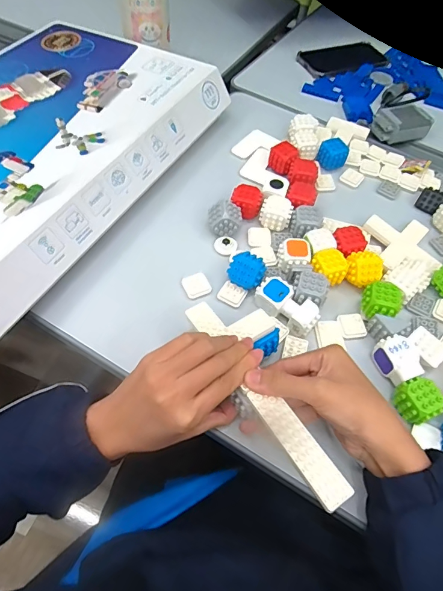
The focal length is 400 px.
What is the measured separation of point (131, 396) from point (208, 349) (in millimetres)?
73

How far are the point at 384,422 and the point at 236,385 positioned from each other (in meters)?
0.11

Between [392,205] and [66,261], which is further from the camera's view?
[392,205]

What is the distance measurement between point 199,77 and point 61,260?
32.8 cm

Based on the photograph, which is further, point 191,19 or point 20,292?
point 191,19

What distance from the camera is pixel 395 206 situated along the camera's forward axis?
0.54m

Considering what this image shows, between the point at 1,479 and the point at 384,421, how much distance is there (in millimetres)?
292

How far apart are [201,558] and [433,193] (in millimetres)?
511

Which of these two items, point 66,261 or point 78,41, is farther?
point 78,41

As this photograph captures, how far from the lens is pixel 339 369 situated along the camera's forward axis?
32.1cm

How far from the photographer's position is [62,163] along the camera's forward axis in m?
0.45

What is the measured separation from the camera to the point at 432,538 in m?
0.27

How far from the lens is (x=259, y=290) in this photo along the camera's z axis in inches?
16.68

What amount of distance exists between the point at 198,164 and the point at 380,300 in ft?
1.02

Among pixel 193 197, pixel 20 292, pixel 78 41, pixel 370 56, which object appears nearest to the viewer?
pixel 20 292

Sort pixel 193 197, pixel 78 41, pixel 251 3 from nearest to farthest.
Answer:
pixel 193 197
pixel 78 41
pixel 251 3

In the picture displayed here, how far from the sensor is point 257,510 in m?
0.44

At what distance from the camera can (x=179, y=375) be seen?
0.30 m

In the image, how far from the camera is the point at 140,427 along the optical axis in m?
0.31

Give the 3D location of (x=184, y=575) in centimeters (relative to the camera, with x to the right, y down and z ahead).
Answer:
(-3.2, 24.0, 34.0)

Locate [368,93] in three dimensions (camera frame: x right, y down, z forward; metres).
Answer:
(0.252, -0.348, 0.683)

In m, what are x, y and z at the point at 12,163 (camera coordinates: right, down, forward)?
(-0.234, -0.148, 0.446)

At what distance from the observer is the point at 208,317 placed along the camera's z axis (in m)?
0.38
